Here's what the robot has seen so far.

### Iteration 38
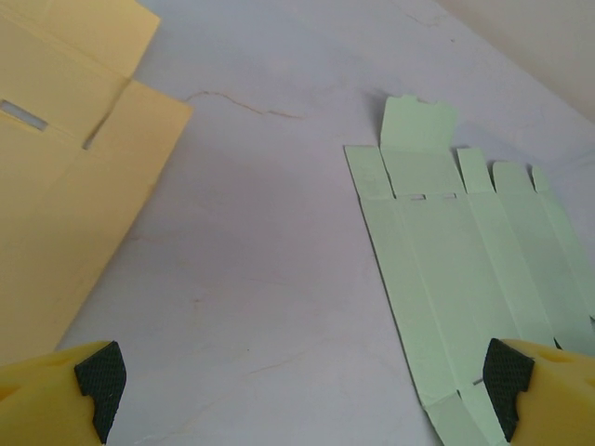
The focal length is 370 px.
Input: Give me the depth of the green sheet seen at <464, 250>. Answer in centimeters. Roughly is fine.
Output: ~31 cm
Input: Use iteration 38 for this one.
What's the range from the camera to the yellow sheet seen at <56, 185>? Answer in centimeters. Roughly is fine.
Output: ~16 cm

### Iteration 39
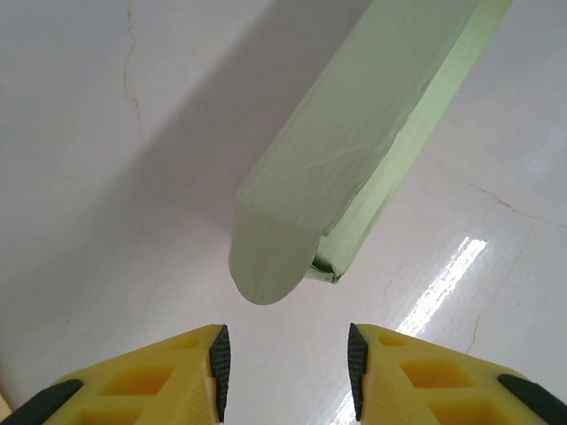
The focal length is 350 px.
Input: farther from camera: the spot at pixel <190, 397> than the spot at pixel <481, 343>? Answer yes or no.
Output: no
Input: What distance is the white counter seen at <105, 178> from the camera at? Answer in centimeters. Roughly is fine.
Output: ~22 cm
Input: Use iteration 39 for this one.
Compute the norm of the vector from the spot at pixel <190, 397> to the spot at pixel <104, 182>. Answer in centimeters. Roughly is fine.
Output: ~19 cm
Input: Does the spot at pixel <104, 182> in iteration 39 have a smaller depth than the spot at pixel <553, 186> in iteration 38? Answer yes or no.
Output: yes

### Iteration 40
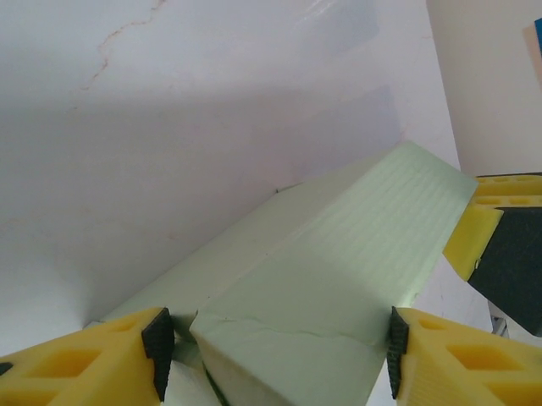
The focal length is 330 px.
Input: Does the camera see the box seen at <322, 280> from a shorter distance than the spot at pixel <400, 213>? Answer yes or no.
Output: yes

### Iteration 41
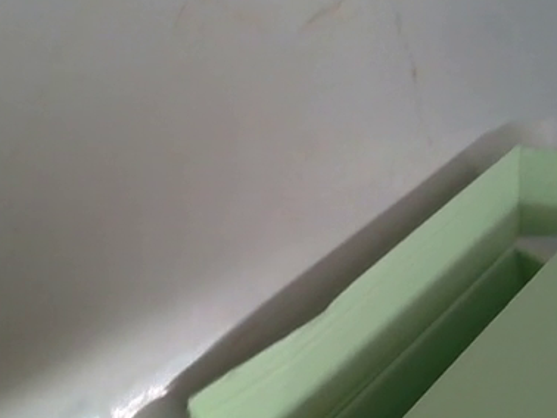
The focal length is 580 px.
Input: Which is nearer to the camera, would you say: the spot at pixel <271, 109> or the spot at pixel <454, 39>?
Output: the spot at pixel <271, 109>
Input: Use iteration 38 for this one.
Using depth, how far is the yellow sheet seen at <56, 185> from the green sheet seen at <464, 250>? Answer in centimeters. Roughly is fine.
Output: ~30 cm
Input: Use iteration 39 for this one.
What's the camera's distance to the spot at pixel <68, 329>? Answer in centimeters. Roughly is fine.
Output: ~21 cm
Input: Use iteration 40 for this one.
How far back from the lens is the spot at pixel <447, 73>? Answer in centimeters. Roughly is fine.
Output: ~61 cm
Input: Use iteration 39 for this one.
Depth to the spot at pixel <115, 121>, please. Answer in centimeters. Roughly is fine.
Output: ~23 cm
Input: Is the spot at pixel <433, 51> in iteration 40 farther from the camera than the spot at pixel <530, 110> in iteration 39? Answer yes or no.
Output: yes
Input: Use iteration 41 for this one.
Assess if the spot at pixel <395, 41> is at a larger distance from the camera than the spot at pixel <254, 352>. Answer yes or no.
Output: yes
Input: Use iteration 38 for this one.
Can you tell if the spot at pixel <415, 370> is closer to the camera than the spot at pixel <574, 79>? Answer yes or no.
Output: yes
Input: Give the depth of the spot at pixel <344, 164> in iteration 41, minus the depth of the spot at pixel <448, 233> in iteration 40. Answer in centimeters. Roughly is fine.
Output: 4 cm
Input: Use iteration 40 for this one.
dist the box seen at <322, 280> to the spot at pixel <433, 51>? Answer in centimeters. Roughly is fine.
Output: ~59 cm
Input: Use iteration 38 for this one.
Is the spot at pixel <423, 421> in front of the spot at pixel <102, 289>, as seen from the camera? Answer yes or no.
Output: no
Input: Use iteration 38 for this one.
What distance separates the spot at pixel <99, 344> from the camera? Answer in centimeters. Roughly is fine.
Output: ~9 cm
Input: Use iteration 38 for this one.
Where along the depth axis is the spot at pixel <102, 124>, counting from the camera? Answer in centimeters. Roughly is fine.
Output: ~18 cm
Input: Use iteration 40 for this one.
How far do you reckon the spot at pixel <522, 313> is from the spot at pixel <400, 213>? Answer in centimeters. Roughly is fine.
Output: ~7 cm
